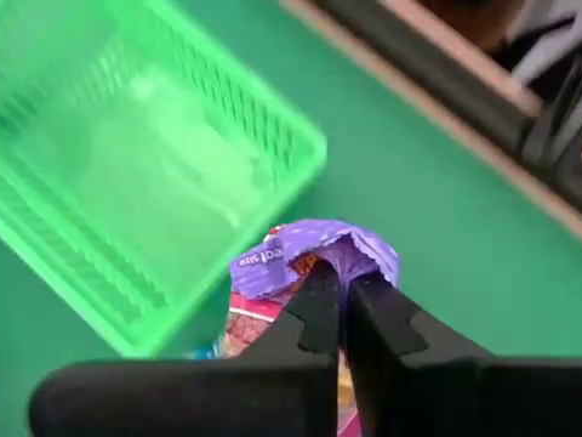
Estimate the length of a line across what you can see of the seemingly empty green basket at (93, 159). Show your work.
Real span ≈ 11.4 cm
Edges: (1, 238), (194, 23)
Apparent span = √((194 - 1)² + (238 - 23)²) = 289 px
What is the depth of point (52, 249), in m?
0.163
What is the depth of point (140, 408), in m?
0.035
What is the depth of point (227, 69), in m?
0.157
